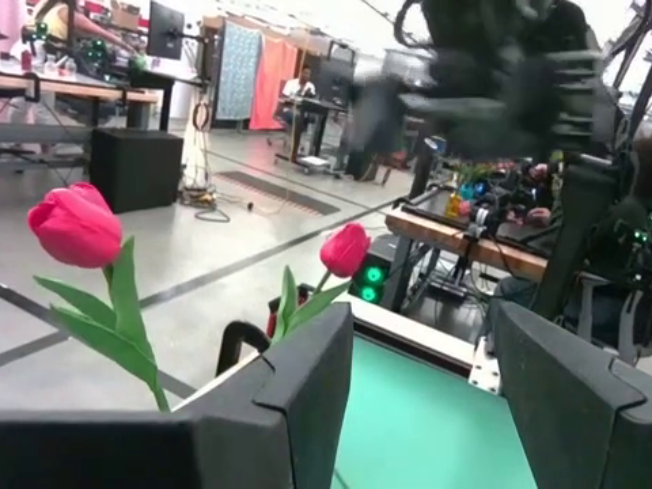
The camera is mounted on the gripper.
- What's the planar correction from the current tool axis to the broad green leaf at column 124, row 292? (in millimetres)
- Left: 187 mm / down: 72 mm
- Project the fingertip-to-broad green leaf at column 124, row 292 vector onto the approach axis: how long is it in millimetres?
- 166 mm
